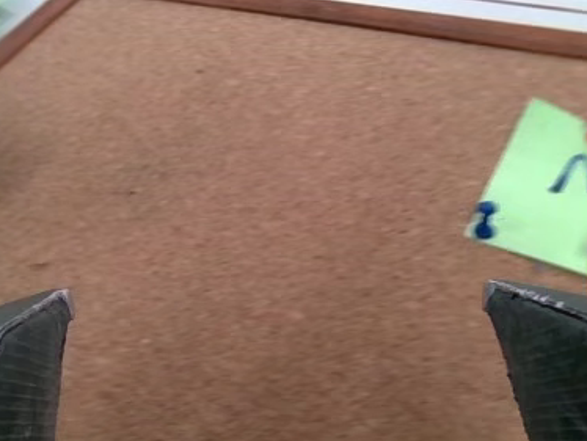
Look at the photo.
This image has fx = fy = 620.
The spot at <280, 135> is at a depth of 0.273 m.
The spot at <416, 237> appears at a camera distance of 0.230 m.
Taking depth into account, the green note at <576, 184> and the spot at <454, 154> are 0.045 m apart.
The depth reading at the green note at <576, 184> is 0.239 m.
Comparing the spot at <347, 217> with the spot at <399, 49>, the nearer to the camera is the spot at <347, 217>.
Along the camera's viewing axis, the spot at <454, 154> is 0.257 m out.
